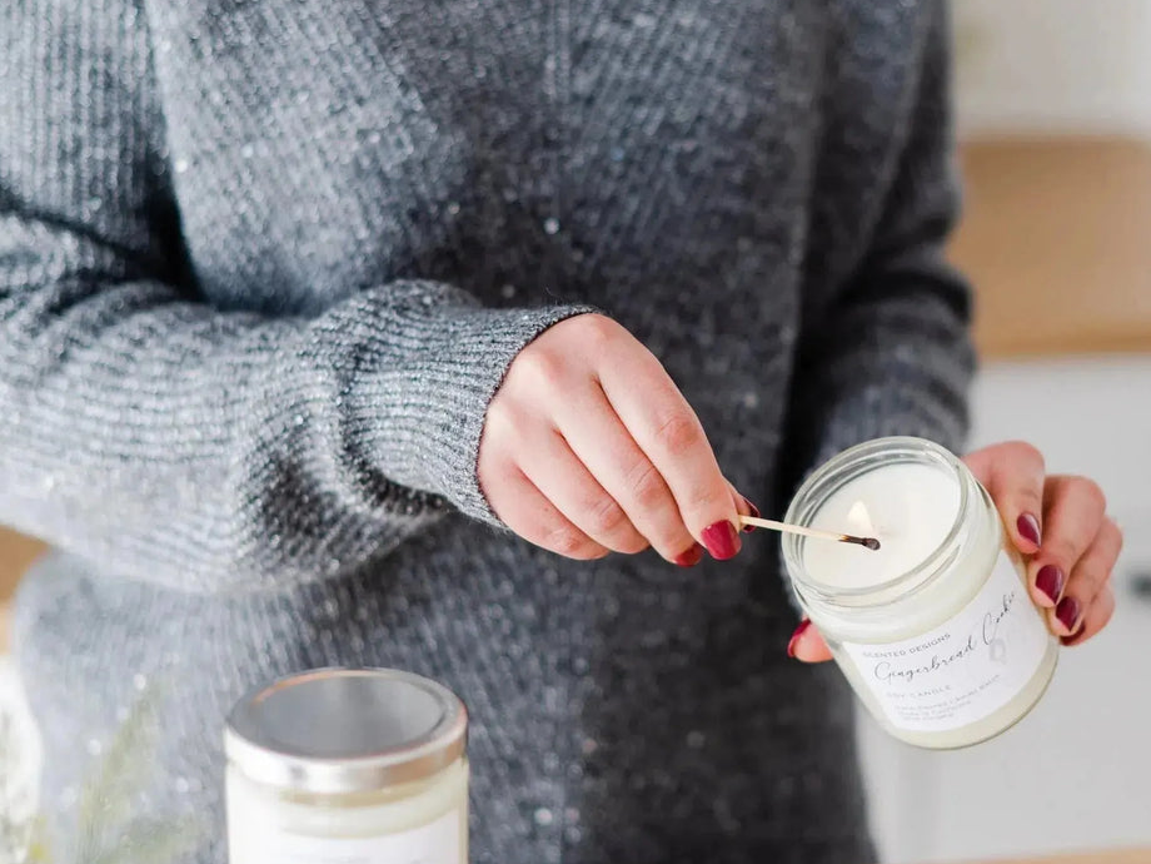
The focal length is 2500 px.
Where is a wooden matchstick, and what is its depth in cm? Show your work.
Location: (810, 532)
Edges: (741, 520), (878, 545)
Size in the image = √((878 − 741)² + (545 − 520)²) = 139 px
True size ≈ 4.5 cm
Distance from the camera = focal length × true size / size in the image = 2500 × 4.5 / 139 = 80.9 cm
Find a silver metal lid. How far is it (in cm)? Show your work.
Location: (347, 733)
Edges: (227, 738), (464, 724)
Size in the image = √((464 − 227)² + (738 − 724)²) = 237 px
True size ≈ 7.2 cm
Distance from the camera = focal length × true size / size in the image = 2500 × 7.2 / 237 = 75.9 cm
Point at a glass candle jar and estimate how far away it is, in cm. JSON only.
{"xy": [349, 844], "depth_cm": 72.7}
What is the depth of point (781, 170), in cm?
104.3
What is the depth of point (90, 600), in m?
1.09
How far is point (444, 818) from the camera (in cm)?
74.4
